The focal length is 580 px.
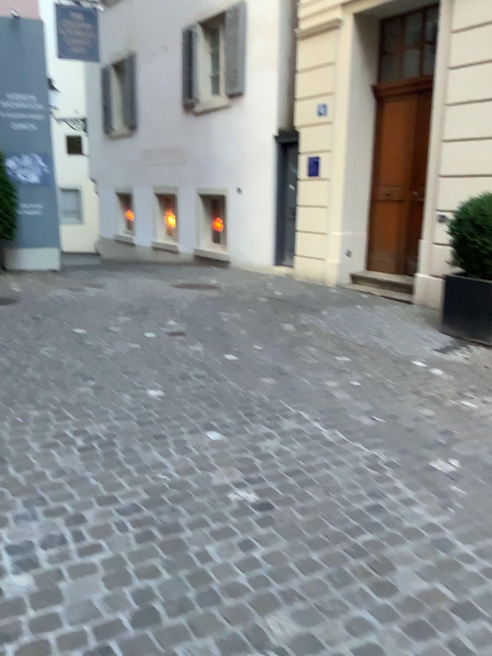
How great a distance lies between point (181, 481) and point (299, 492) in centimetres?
53

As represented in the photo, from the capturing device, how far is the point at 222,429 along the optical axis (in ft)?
10.6

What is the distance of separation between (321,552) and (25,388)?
2195mm

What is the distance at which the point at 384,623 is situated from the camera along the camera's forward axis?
1.85 m

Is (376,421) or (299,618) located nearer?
(299,618)

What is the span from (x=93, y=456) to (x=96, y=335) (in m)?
2.13

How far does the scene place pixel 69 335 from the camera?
4.73m

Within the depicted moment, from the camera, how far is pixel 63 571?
1.96m

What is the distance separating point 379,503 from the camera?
2588mm

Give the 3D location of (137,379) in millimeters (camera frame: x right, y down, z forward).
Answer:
(-721, 347, 3889)

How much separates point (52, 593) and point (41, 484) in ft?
2.46

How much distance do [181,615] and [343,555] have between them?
68 cm

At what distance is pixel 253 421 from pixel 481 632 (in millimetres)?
1758

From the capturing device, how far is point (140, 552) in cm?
210

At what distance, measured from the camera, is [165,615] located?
1.81 meters

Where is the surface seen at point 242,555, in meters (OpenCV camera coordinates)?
(-0.01, 0.82, 2.11)

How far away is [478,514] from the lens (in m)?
2.60

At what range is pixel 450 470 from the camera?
118 inches

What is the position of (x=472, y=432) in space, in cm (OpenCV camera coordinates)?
(138, 64, 356)
